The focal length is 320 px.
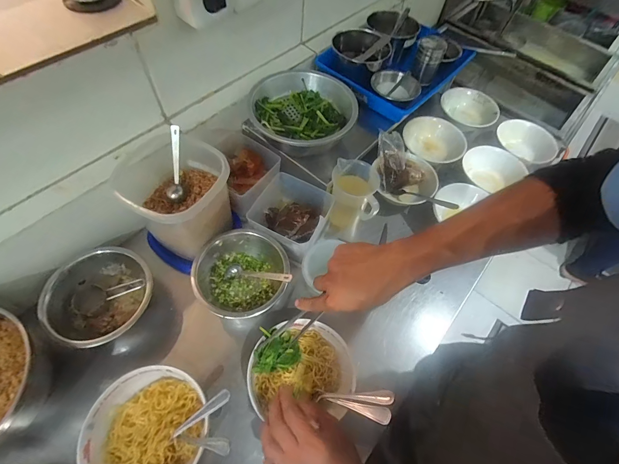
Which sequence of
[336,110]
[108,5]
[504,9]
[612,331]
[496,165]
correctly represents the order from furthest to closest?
[504,9], [496,165], [336,110], [108,5], [612,331]

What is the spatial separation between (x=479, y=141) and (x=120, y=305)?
0.969m

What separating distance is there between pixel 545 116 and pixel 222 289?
1.234m

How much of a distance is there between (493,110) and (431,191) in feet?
1.180

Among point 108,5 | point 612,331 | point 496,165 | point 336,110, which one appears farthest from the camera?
point 496,165

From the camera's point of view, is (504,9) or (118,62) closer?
(118,62)

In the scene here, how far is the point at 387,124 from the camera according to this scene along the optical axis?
76.9 centimetres

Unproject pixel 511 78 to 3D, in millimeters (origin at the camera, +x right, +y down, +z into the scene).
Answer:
(741, -562, 1165)

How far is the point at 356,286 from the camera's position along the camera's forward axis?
390mm

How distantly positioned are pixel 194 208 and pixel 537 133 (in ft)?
2.970

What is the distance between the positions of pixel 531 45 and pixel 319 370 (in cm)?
153.9

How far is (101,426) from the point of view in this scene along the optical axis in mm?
479

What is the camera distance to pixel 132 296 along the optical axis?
0.590m

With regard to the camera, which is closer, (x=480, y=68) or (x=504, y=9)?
(x=480, y=68)

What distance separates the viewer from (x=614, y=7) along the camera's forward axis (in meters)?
1.637

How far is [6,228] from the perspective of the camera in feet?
1.619

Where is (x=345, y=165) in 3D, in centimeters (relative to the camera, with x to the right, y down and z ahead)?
(7.3, -13.7, 65.1)

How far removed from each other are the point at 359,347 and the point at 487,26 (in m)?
1.550

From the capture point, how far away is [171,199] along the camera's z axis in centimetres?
60.4

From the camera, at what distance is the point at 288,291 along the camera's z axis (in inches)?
24.96

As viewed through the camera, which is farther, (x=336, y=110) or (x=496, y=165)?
(x=496, y=165)

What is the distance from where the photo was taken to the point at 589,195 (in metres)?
0.376

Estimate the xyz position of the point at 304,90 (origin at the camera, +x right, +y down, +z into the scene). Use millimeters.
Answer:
(-12, -324, 730)
